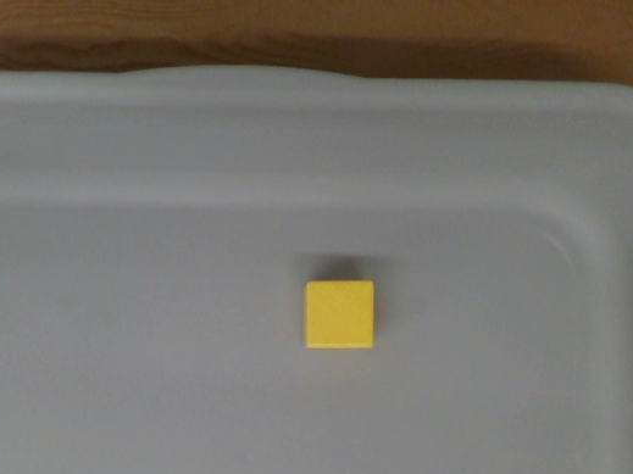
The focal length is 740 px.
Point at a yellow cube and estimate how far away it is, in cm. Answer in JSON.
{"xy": [339, 305], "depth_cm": 48.4}
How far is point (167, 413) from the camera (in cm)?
51.9
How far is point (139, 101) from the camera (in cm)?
42.0
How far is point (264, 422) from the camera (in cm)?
52.1
